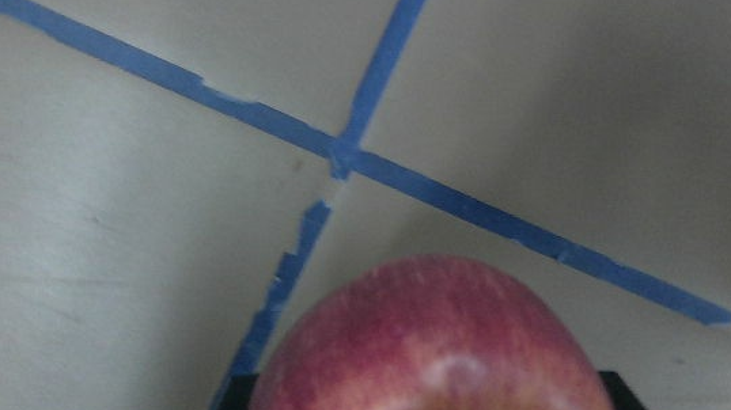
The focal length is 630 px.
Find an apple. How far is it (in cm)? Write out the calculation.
Location: (430, 378)
Endpoints: (261, 374), (597, 374)
Apparent size = 597 - 261 = 336 px
True size ≈ 7.7 cm
Distance from the camera = focal length · true size / apparent size = 630 · 7.7 / 336 = 14.4 cm
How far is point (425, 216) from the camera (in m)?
0.26
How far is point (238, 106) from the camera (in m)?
0.25
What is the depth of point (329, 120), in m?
0.26
